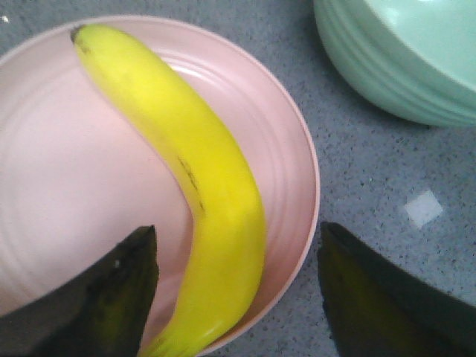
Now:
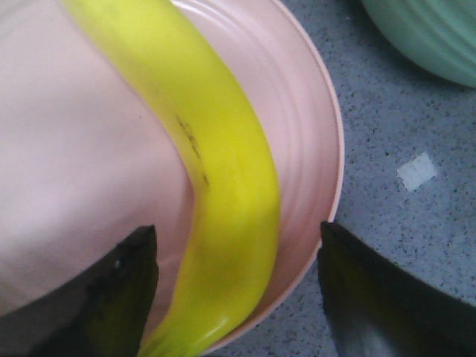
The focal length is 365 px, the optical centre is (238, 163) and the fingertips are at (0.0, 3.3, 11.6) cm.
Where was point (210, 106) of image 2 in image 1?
[204, 147]
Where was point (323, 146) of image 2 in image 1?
[302, 178]
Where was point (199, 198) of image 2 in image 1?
[197, 223]
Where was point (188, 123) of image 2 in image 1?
[187, 162]
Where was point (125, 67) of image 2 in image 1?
[137, 120]
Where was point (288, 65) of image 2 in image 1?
[271, 112]
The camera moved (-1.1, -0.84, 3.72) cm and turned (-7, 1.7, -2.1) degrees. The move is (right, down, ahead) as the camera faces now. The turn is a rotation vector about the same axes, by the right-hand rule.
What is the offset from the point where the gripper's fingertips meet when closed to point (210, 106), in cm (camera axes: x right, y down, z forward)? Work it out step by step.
In image 1: (204, 147)
Lens distortion: small
Corrected for the turn = (204, 147) rotated by (7, -1.7, 2.1) degrees = (194, 100)
Disparity in x = 194 − 210 = -16 px
Pixels from centre = 194 − 238 = -44 px
Depth = (focal length × move right − pixels from centre × move ahead) ÷ disparity = (365 × (-1.1) − (-44) × 3.72) ÷ (-16) = (-401.5 − (-163.68)) ÷ (-16) = -237.82 ÷ (-16) = 14.9 cm
Right of the camera = (x − centre x) × depth ÷ focal length = (210 − 238) × 14.9 ÷ 365 = -1.1 cm
Down from the camera = (y − centre y) × depth ÷ focal length = (106 − 163) × 14.9 ÷ 365 = -2.3 cm
From the fingertips = (right, down, depth) − fingertips = (-1.1, -2.3, 14.9) − (0.0, 3.3, 11.6) = (-1.1, -5.6, 3.3) cm
Between the fingers? no
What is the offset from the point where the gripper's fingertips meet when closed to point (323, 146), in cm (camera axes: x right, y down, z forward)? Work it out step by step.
In image 1: (302, 178)
Lens distortion: small
Corrected for the turn = (302, 178) rotated by (7, -1.7, 2.1) degrees = (291, 136)
Disparity in x = 291 − 323 = -32 px
Pixels from centre = 291 − 238 = 53 px
Depth = (focal length × move right − pixels from centre × move ahead) ÷ disparity = (365 × (-1.1) − 53 × 3.72) ÷ (-32) = (-401.5 − 197.16) ÷ (-32) = -598.66 ÷ (-32) = 18.7 cm
Right of the camera = (x − centre x) × depth ÷ focal length = (323 − 238) × 18.7 ÷ 365 = 4.4 cm
Down from the camera = (y − centre y) × depth ÷ focal length = (146 − 163) × 18.7 ÷ 365 = -0.9 cm
From the fingertips = (right, down, depth) − fingertips = (4.4, -0.9, 18.7) − (0.0, 3.3, 11.6) = (4.4, -4.2, 7.1) cm
Between the fingers? no
